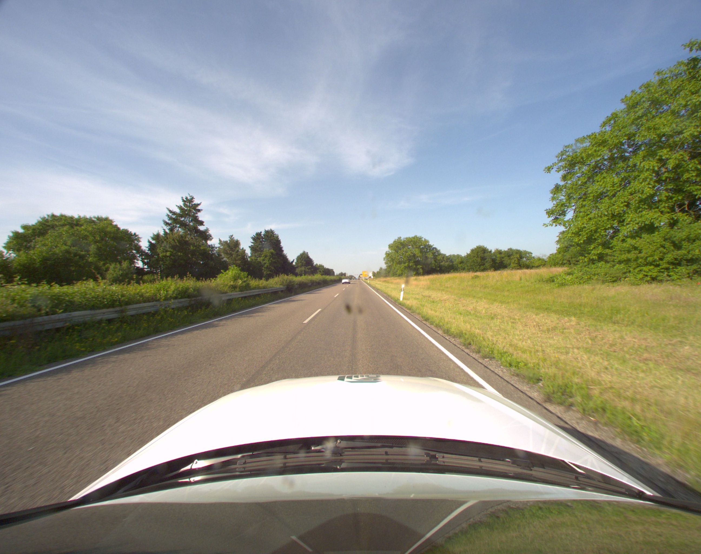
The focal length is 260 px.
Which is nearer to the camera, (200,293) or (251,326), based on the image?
(251,326)

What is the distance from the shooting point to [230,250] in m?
58.4

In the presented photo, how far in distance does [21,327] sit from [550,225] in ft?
81.3

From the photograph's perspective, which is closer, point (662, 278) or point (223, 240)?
point (662, 278)

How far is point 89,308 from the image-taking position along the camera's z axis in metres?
6.56

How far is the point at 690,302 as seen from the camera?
7389 mm

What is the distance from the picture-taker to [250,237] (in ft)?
257

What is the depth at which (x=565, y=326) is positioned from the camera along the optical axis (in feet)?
24.7

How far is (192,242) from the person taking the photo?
4245 centimetres

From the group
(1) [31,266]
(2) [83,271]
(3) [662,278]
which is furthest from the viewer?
(2) [83,271]

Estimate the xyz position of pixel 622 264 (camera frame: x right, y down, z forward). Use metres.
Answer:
(12.93, -0.50, 12.71)

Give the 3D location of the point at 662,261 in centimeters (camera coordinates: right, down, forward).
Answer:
(1392, -64, 1191)

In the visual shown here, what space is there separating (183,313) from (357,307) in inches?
292

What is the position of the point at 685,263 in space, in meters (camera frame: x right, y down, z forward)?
(14.82, -0.54, 11.79)

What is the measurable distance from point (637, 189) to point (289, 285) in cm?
2381

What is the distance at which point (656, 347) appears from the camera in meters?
5.29

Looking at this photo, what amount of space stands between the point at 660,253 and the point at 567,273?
370 cm

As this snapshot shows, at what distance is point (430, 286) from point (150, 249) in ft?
130

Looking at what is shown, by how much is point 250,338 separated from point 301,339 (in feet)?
4.47

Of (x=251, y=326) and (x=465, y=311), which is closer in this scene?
(x=251, y=326)

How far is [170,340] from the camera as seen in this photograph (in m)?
6.66

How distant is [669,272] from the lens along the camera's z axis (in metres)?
11.8

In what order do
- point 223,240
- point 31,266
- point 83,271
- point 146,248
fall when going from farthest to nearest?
point 223,240 → point 146,248 → point 83,271 → point 31,266
